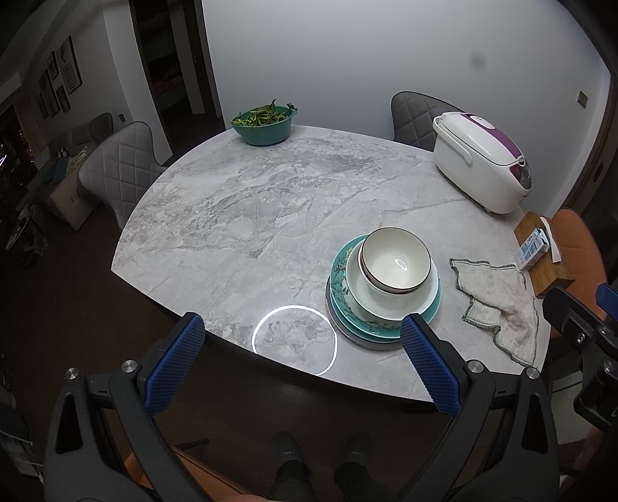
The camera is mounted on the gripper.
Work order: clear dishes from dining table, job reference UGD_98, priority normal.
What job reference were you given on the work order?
UGD_98

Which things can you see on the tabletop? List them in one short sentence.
I see stacked bowls and plates, a teal bowl of greenery, a white and purple appliance, a cloth, a wooden box and a small blue and white carton.

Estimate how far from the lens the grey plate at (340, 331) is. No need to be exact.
39 centimeters.

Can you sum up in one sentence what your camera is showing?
A marble-patterned table in a home holds a stack of dishes, a white kitchen appliance, a bowl of greenery and a cloth, with gripper jaws in the foreground.

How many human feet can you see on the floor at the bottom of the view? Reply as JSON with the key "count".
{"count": 2}

